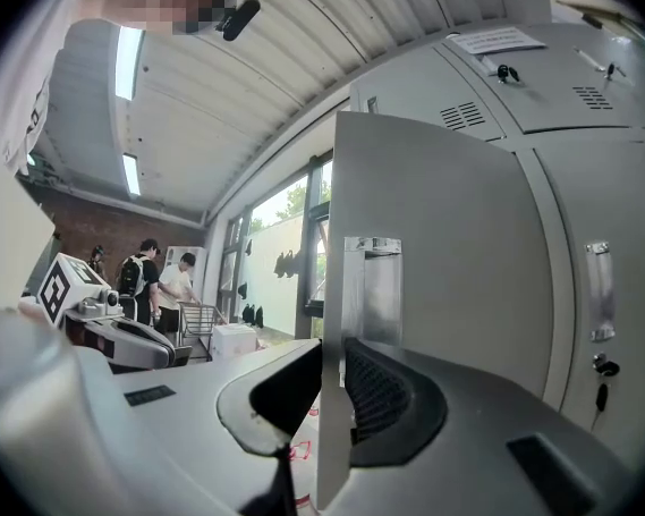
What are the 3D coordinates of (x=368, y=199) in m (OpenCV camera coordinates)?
(0.035, -0.044, 0.122)

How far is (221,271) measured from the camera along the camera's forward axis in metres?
3.219

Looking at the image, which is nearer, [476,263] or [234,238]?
[476,263]

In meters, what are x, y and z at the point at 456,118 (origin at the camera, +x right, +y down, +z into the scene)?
(0.225, -0.239, 0.193)

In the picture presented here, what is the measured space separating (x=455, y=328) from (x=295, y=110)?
80.45 inches

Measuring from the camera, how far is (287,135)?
4.968ft

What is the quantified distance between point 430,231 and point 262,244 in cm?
229.6

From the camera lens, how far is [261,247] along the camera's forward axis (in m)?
2.236

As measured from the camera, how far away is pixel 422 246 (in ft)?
0.375

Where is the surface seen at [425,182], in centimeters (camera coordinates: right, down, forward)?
(8.4, -6.3, 12.0)

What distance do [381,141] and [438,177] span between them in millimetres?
58

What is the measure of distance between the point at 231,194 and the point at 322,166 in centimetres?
181.2

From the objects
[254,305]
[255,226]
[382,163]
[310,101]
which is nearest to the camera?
[382,163]

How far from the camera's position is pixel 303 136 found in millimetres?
1435

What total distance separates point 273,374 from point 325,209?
1.458 meters

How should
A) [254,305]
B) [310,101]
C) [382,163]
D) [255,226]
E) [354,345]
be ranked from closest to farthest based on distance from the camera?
1. [354,345]
2. [382,163]
3. [310,101]
4. [254,305]
5. [255,226]

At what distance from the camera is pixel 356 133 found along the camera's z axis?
128 millimetres

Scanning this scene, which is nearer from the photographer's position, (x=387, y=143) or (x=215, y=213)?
(x=387, y=143)

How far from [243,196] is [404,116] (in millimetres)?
2790

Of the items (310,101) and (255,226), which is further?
(255,226)

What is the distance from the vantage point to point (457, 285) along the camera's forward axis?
108 millimetres

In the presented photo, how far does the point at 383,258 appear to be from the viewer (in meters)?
0.116

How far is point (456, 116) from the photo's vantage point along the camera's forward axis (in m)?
0.192
